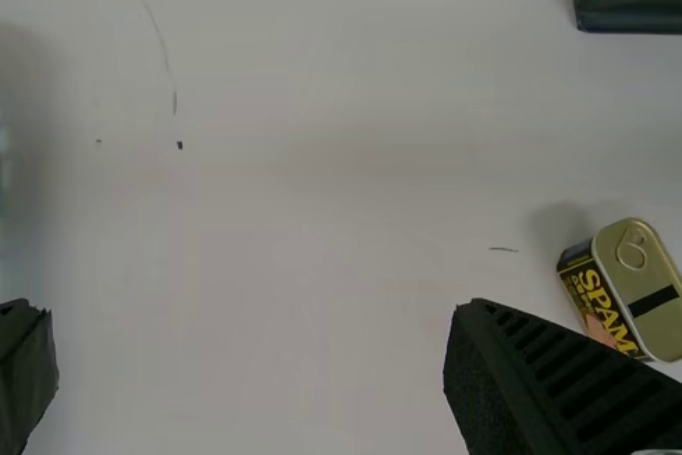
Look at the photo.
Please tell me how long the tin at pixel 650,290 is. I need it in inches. 3.8 in
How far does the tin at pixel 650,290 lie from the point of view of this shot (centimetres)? 36.8 cm
